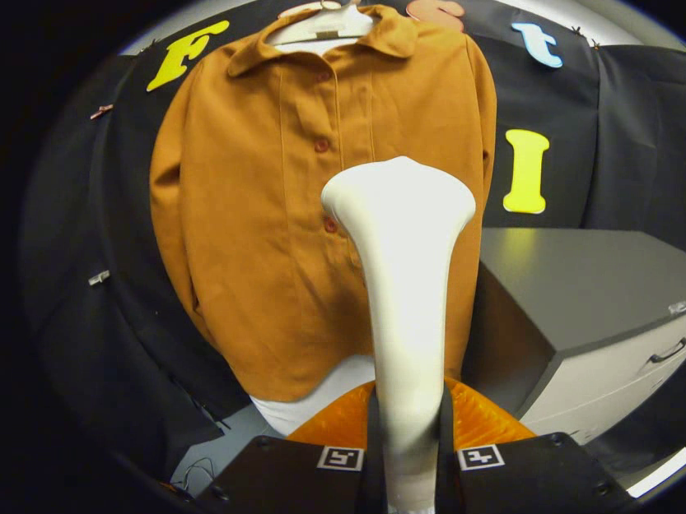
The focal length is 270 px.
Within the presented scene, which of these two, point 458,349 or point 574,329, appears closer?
point 574,329

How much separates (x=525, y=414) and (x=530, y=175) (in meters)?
0.781

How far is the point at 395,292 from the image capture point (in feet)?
0.360

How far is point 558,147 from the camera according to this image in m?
0.591

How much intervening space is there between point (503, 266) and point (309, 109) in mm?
287

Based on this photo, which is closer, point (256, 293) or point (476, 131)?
point (476, 131)

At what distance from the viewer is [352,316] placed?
1.008 feet

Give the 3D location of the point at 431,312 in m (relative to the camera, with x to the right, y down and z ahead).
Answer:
(0.037, 0.027, 0.108)

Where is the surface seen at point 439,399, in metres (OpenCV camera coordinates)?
(0.040, 0.075, 0.101)

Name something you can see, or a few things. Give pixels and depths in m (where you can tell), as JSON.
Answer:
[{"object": "cabinet", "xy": [604, 322], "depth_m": 0.130}, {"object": "dark curved handle", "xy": [669, 351]}]

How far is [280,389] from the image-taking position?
1.112 feet

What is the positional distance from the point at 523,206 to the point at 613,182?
420mm

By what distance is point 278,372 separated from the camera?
0.330m

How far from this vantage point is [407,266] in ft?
0.360

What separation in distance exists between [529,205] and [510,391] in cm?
73.8

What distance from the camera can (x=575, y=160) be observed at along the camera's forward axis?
1.975 ft

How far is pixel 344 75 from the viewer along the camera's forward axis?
227mm

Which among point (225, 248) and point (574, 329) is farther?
point (225, 248)
